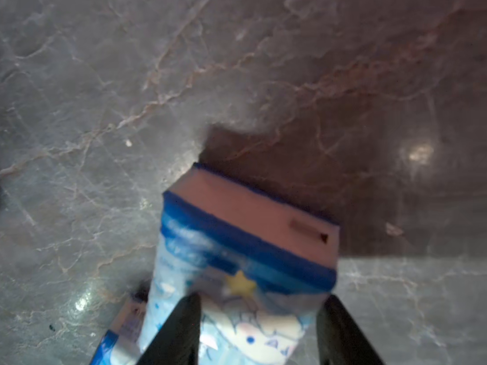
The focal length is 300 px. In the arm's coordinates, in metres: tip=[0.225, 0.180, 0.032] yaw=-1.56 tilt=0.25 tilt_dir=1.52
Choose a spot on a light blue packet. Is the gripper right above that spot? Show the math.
Light blue packet: at (240, 252)
Going straight down, the gripper lands at: (256, 314)
Gap right in the picture ~ -0.004 m
Gap up in the picture ~ 0.026 m
Picture right, in the arm's axes = (cos(yaw), sin(yaw)) = (cos(-1.56), sin(-1.56)) = (0.011, -1.000)
Picture up, in the arm's axes = (-sin(yaw), cos(yaw)) = (1.000, 0.011)
Move = gap right * picture right + gap up * picture up = -0.004 * (0.011, -1.000) + 0.026 * (1.000, 0.011) = (0.026, 0.004) m
Goal = tip + move = (0.225, 0.180) + (0.026, 0.004) = (0.251, 0.184) m
Length of the move = sqrt(0.026**2 + 0.004**2) = 0.026 m
Lined up (within 0.02 m)? 0.026 >= 0.02, so no
